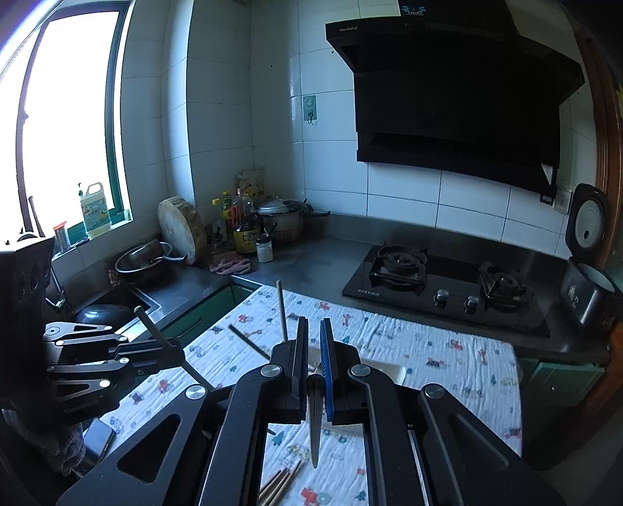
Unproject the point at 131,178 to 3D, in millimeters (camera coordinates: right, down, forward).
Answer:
(-862, -416, 859)

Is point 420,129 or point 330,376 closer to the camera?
point 330,376

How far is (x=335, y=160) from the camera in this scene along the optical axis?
104.5 centimetres

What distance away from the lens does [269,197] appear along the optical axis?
1.264 metres

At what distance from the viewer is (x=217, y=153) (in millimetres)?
1010

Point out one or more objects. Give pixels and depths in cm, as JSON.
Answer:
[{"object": "patterned cloth", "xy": [447, 374], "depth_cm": 41.9}]

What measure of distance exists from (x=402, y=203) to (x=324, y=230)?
0.406m

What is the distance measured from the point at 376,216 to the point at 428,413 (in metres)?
1.086

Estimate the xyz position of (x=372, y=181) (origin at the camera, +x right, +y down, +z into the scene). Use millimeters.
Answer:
(280, -376, 1009)

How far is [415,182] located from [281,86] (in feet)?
2.719

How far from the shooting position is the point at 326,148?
104.0cm

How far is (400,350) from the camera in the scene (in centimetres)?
50.4

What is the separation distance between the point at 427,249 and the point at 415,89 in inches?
25.45

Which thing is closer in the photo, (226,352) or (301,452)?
(301,452)

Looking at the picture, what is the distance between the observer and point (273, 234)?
1.045 meters

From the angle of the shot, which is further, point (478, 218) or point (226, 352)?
point (478, 218)

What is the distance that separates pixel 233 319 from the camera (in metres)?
0.636

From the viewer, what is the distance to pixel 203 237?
2.893 feet
